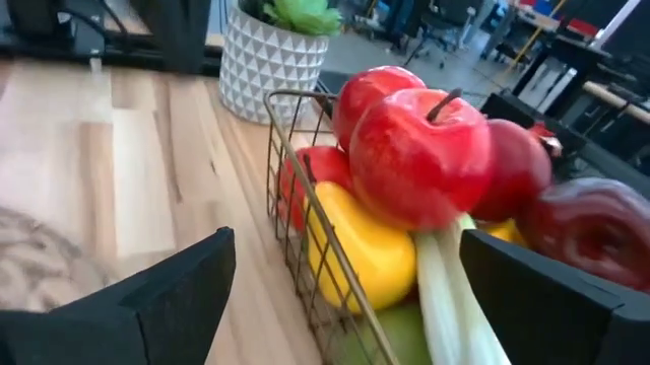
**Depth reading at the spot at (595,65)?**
It's 181.1 centimetres away.

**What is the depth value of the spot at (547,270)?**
7.5 centimetres or so.

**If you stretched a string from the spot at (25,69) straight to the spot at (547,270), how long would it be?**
Estimated: 51.0 centimetres.

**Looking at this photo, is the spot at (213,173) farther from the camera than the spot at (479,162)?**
Yes.

